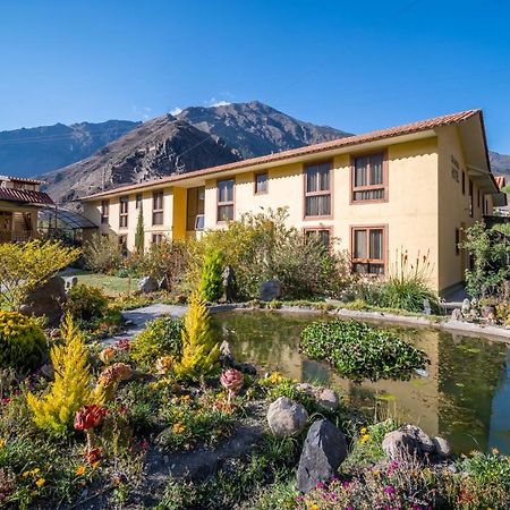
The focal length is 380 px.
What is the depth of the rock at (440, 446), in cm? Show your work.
Edges: (438, 436), (444, 457)
Real size ≈ 25.1 cm
Size in the image = √((444 − 438)² + (457 − 436)²) = 22 px
Distance from the camera = focal length × real size / size in the image = 380 × 25.1 / 22 = 433.5 cm
